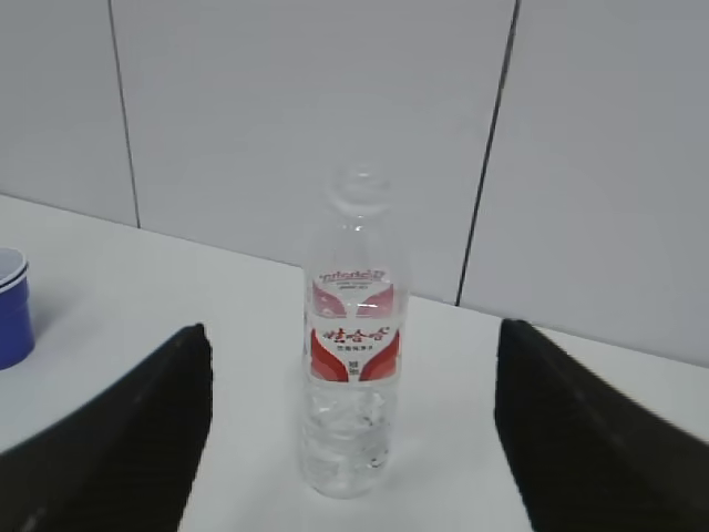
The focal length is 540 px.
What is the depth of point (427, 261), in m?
0.561
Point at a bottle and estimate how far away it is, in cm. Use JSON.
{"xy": [351, 387], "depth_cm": 31.6}
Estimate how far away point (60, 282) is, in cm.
57.8
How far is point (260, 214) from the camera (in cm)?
60.8
